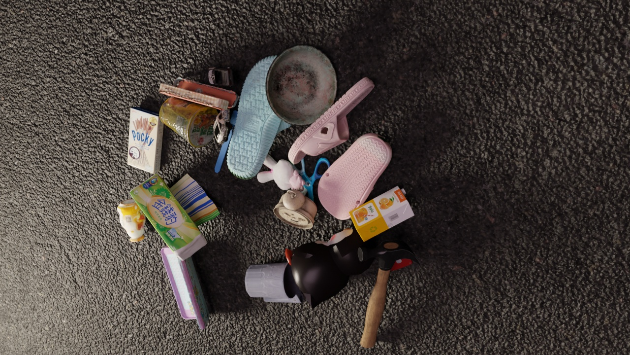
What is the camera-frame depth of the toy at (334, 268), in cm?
97.2
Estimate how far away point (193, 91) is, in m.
0.964
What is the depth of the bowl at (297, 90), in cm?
90.8
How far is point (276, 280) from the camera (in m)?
1.041
